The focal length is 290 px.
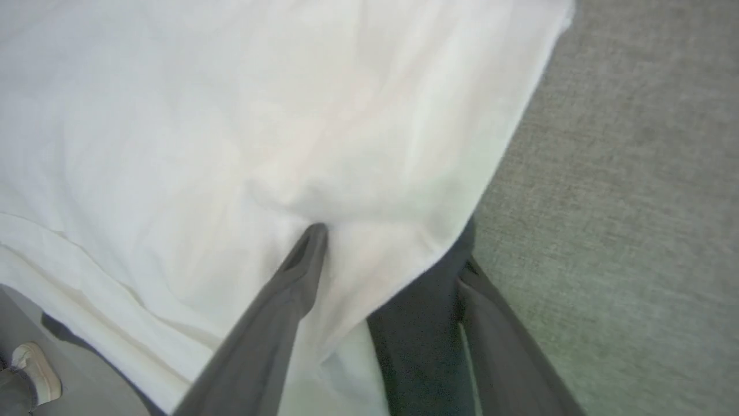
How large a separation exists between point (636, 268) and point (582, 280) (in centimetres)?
1.3

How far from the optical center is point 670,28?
2.58 inches

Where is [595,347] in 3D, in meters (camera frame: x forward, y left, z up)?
(0.073, -0.060, -0.038)

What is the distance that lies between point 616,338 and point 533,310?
0.068 feet

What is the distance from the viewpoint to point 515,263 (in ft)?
0.259

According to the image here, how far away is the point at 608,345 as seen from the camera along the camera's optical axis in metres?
0.072

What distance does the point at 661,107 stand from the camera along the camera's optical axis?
67 millimetres

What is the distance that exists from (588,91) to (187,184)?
147 mm

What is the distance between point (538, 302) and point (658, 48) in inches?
2.81

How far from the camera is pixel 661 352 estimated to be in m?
0.068

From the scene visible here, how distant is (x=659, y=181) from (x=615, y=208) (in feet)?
0.038

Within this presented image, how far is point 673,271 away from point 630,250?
11 mm

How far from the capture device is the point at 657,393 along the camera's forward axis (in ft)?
0.225

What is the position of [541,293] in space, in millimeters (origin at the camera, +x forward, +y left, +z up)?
(77, -47, -24)

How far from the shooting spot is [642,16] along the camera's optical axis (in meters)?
0.067

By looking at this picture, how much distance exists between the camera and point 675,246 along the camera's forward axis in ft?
0.218

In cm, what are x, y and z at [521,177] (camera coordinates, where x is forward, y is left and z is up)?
(7.8, -4.2, 0.8)

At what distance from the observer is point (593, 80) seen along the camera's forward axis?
0.071m
